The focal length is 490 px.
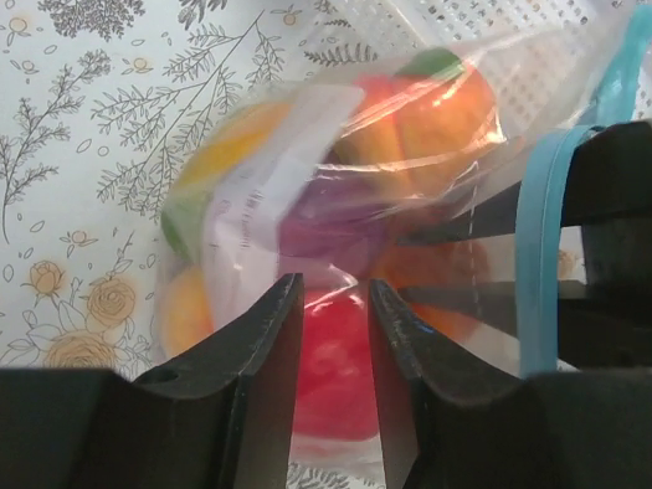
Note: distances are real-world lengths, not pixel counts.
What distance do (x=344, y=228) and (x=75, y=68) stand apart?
0.707 feet

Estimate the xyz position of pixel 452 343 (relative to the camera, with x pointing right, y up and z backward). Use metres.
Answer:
(0.024, -0.019, -0.093)

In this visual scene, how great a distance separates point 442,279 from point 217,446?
17.1cm

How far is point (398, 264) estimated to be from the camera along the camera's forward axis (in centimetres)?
22.0

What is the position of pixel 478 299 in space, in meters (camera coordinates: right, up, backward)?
(0.058, -0.021, -0.185)

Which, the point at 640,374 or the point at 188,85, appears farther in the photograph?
the point at 188,85

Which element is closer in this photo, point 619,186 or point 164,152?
point 619,186

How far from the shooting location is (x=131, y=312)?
0.995 ft

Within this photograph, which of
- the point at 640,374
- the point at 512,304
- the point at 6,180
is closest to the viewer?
the point at 640,374

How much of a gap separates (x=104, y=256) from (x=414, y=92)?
209mm

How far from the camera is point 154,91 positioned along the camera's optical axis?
0.314 m

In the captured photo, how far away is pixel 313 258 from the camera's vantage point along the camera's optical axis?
21.4 cm

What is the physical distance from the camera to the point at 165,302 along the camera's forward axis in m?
0.295

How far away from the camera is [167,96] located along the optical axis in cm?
31.6

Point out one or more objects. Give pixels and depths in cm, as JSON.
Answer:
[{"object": "light blue zip strip", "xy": [540, 248], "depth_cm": 14.5}]

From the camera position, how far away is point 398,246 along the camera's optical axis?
0.707 ft

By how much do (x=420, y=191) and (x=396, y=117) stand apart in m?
0.034

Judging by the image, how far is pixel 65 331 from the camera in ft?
0.961
